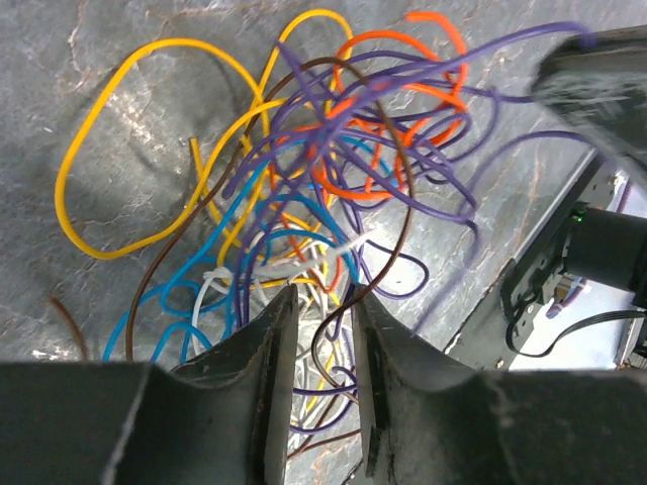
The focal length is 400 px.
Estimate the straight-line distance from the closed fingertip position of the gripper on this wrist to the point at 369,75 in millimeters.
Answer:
96

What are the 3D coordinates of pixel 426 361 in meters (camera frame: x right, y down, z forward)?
(0.019, 0.023, 0.079)

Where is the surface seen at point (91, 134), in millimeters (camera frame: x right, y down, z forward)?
(-68, -31, 112)

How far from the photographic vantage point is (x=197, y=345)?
0.15 meters

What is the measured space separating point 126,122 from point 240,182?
40 mm

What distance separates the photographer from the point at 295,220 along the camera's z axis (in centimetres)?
16.0

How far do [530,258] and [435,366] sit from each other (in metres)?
0.29

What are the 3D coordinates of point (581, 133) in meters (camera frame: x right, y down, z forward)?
(0.070, -0.030, 0.109)

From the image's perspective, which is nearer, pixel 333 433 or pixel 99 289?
pixel 99 289

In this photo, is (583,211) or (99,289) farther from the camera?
(583,211)

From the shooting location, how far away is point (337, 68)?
14.9 cm

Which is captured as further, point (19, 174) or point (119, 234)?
point (119, 234)

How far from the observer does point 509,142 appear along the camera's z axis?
26.3 centimetres

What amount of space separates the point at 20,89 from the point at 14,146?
0.047ft

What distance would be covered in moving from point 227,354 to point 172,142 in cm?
7.6

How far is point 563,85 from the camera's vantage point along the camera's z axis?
4.03 inches

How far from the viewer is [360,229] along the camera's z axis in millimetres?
188

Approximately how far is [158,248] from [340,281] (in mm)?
87

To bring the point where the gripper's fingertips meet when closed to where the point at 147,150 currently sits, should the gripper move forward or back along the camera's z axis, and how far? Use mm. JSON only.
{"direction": "back", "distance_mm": 27}

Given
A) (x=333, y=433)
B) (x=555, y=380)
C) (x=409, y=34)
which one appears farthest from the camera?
(x=333, y=433)

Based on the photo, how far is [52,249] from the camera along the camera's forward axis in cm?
11.3

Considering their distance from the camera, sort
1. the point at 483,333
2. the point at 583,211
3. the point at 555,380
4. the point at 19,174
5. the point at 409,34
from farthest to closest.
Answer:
the point at 583,211
the point at 483,333
the point at 409,34
the point at 19,174
the point at 555,380

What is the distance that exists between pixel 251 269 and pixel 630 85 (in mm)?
120

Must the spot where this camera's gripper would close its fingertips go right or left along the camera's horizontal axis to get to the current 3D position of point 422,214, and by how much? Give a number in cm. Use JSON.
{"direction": "right", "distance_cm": 5.4}

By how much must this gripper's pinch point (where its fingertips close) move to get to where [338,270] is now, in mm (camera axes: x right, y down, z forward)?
(6, -7, 37)

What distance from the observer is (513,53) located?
9.30 inches

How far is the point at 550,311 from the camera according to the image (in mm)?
408
